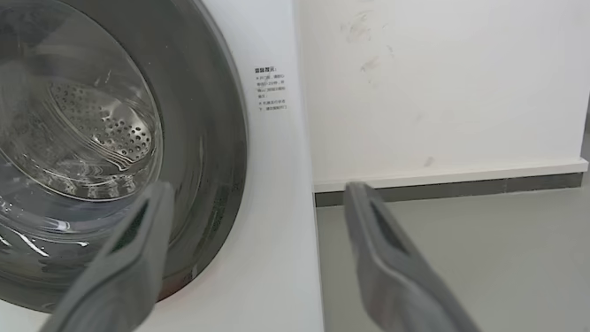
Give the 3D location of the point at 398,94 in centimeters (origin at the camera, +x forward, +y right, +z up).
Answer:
(107.1, 24.2, 17.2)

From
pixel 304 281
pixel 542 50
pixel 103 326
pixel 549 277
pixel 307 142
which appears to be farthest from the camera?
pixel 542 50

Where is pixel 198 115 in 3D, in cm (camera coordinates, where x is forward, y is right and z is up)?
(42.9, -9.6, 5.1)

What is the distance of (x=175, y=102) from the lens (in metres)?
0.44

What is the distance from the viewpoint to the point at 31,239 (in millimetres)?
537

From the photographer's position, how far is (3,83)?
49.5 centimetres

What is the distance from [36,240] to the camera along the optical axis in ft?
1.76

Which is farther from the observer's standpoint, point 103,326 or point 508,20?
point 508,20

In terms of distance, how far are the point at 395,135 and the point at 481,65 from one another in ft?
0.80

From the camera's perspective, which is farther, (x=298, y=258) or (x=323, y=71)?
(x=323, y=71)

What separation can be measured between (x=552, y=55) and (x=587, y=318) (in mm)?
569

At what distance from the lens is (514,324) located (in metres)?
0.79

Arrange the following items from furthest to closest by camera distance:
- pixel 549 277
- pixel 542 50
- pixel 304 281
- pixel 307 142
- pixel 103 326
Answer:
pixel 542 50 > pixel 549 277 > pixel 304 281 > pixel 307 142 > pixel 103 326

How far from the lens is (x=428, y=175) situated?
1155mm

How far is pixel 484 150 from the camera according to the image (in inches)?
44.46

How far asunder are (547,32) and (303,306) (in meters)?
0.84

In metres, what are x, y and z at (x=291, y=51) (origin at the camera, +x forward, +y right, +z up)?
(0.438, -0.005, 0.114)

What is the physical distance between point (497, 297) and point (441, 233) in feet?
0.72

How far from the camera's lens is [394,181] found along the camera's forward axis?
115.7 cm

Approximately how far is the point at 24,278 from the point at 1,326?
0.532ft

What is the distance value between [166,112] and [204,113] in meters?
0.05

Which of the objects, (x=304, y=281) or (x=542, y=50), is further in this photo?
(x=542, y=50)

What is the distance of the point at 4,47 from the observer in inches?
18.38
